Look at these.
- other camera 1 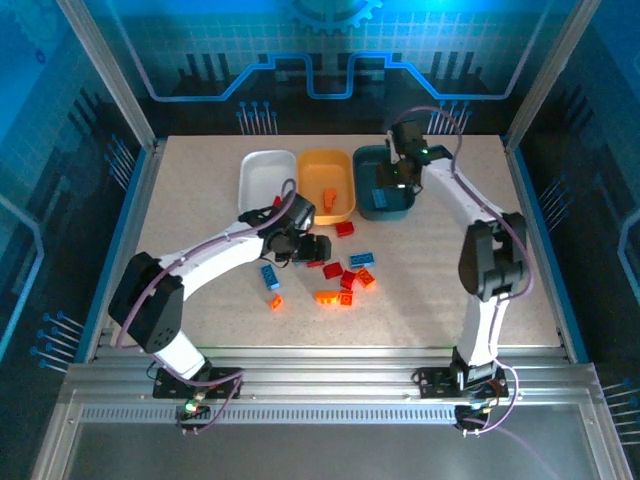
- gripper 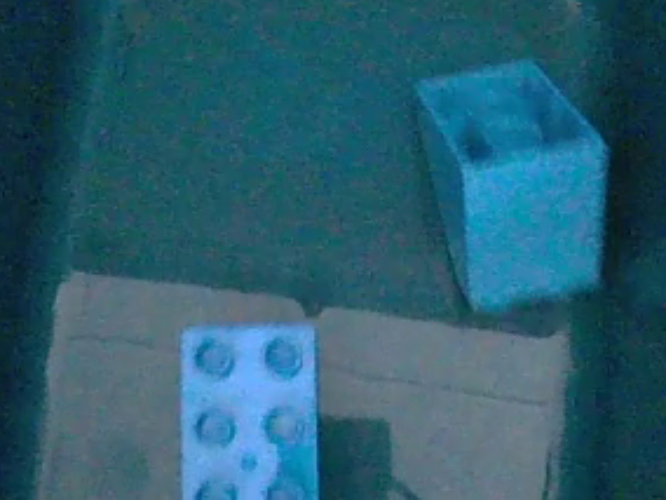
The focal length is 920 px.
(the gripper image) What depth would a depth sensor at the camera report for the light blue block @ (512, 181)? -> 205 mm.
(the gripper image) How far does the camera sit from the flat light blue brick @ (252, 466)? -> 210 mm.
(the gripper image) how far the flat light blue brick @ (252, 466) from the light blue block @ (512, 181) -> 87 mm.
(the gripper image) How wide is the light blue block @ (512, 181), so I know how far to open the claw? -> 40 mm.
